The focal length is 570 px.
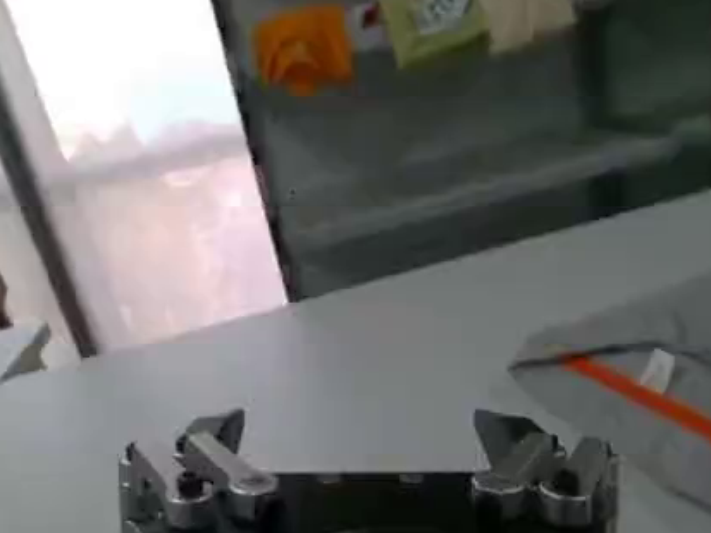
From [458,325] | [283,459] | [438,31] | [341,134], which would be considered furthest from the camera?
[341,134]

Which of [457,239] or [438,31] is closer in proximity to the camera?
[438,31]

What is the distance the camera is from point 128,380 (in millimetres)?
556

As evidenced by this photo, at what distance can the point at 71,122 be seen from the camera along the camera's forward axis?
1.616 meters

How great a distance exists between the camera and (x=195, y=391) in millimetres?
509

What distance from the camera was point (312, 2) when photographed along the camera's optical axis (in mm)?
1452

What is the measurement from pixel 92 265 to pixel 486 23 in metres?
1.326

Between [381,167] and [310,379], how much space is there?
3.758ft

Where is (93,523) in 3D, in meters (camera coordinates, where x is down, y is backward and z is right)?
(0.171, -0.363, -0.174)

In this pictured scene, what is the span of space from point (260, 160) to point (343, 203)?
344mm

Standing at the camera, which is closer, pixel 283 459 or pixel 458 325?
pixel 283 459

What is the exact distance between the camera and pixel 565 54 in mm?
1578

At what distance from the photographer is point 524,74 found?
157.0cm

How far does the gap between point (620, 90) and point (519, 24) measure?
0.493 m

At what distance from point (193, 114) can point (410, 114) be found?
627mm

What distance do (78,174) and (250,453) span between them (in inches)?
59.77

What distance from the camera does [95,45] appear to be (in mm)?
1563

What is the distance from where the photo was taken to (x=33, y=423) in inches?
20.13

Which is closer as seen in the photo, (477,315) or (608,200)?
(477,315)

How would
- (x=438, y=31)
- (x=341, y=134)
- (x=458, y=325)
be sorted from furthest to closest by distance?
(x=341, y=134) → (x=438, y=31) → (x=458, y=325)

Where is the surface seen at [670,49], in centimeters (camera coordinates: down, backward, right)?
(-49.0, -132.4, 70.8)

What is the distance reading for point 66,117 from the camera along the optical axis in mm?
1610

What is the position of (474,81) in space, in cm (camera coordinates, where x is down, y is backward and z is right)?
(-49.4, -154.9, 31.6)
